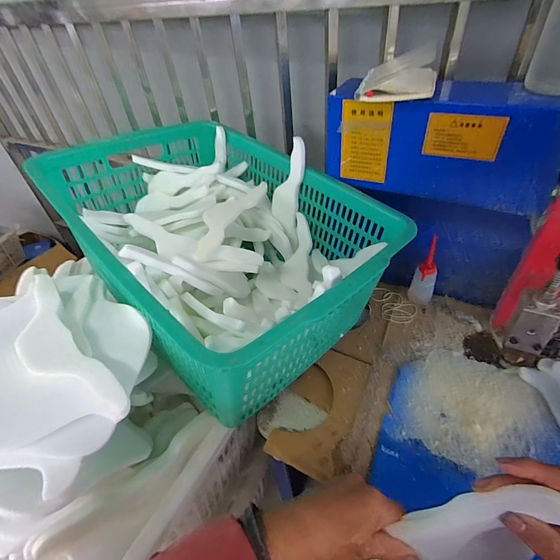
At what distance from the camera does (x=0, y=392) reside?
37.4cm

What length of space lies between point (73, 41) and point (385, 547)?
1.208 meters

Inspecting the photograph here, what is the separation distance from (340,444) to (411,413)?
0.142m

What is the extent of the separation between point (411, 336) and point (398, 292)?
134 millimetres

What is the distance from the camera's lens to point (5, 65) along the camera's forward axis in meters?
1.047

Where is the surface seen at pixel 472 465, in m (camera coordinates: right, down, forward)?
(0.305, 0.294, 0.527)

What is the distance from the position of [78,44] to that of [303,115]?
0.619 metres

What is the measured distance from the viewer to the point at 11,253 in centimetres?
154.2

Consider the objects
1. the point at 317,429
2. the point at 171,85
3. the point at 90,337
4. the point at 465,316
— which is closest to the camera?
the point at 90,337

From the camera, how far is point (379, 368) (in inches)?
26.03

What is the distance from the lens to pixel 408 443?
1.821ft

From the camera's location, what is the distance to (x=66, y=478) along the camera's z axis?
352mm

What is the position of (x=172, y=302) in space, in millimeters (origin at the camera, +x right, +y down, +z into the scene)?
(-145, 30, 449)

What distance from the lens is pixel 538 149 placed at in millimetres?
428

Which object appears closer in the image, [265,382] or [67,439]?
[67,439]

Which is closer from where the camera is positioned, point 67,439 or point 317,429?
point 67,439

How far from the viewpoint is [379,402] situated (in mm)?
609

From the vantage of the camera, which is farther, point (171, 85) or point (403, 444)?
point (171, 85)

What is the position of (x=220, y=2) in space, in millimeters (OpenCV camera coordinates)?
(-112, -524, 627)

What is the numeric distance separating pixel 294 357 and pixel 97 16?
35.65 inches

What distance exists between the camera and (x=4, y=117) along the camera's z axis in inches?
49.85

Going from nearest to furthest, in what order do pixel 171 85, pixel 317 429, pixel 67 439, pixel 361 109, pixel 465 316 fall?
pixel 67 439 → pixel 361 109 → pixel 317 429 → pixel 465 316 → pixel 171 85

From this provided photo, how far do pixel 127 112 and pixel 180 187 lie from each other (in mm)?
423
